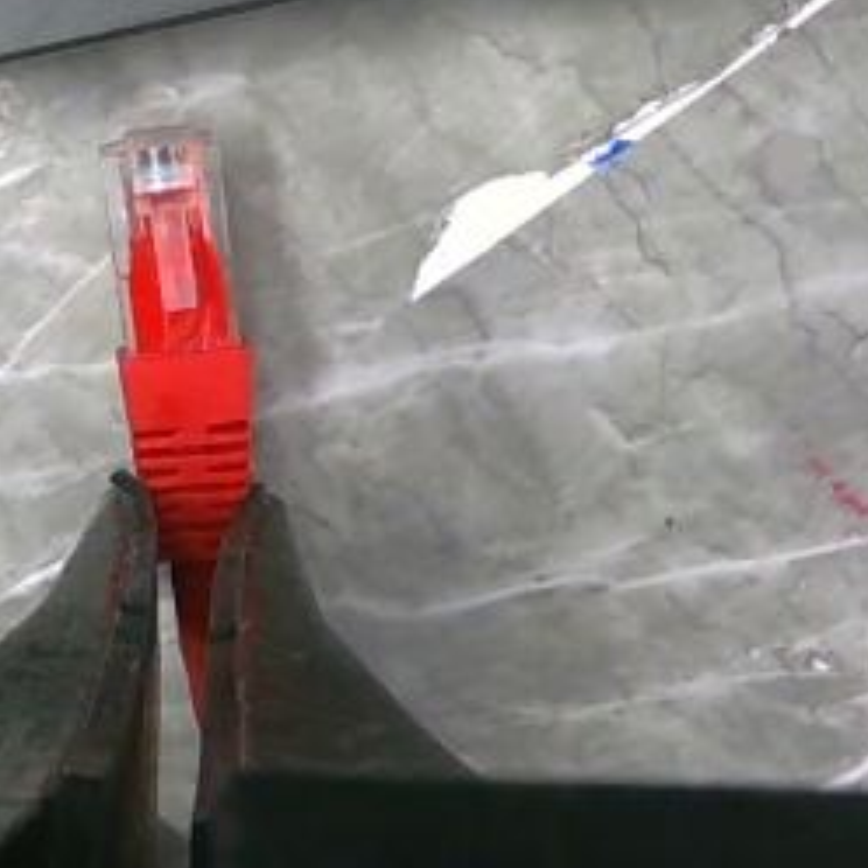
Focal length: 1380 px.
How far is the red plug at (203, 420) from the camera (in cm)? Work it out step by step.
Actual size ≈ 1.2 cm
Opposite edges: (131, 426), (250, 417)
Size in the image = sqrt((250 - 131)^2 + (426 - 417)^2) = 119 px
Distance = focal length * actual size / size in the image = 1380 * 1.2 / 119 = 13.9 cm
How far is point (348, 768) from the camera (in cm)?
7.6
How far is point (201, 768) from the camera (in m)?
0.08
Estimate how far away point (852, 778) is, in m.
0.16
